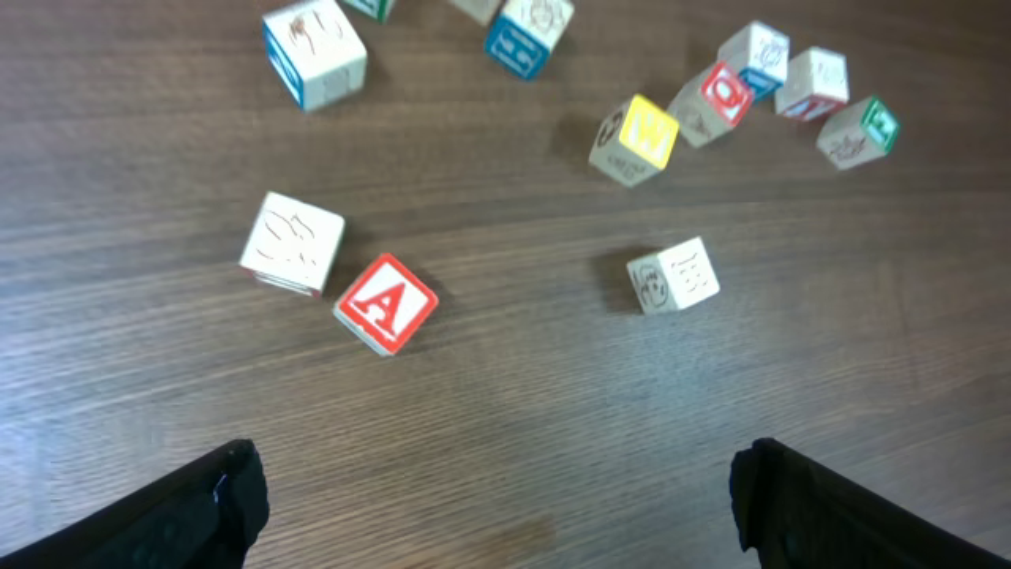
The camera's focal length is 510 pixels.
- which way does the white cube at pixel column 675, row 283 need to move to get to the blue-print cube at pixel column 514, row 29? left or right?
- Left.
- To get the blue-print cube at pixel column 514, row 29 to the red-faced cube at pixel column 387, row 302, which way does it have to go in the frame: down or up?
- Down.
- Compared with 0.024 m, is the white cube at pixel column 675, row 283 narrower? Yes or no?
- No.
- Moving the white cube at pixel column 675, row 283 toward the red-faced cube at pixel column 387, row 302: is that a move to the left or to the right in this view?
- Left.
